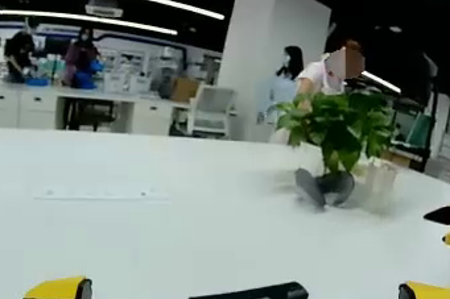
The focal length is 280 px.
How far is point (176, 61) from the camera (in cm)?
493.2
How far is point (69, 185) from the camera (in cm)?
49.1
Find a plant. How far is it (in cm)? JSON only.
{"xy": [350, 125], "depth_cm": 69.4}
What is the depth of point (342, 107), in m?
0.74
